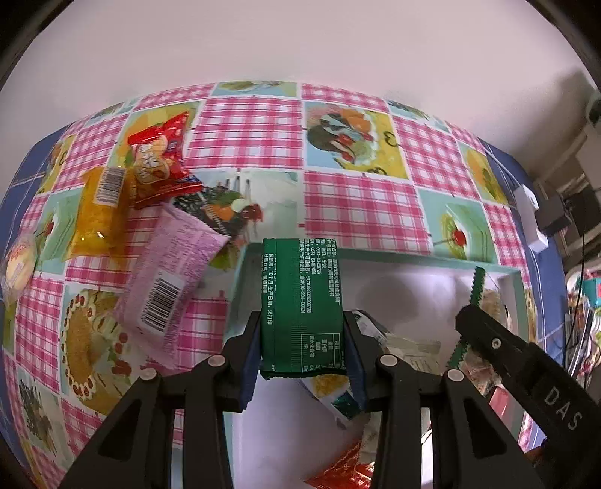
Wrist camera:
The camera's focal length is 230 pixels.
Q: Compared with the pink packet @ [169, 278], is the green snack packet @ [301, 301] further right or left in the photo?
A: right
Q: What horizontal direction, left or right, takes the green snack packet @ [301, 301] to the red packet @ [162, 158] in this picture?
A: left
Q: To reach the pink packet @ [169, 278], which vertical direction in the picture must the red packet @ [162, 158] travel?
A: down
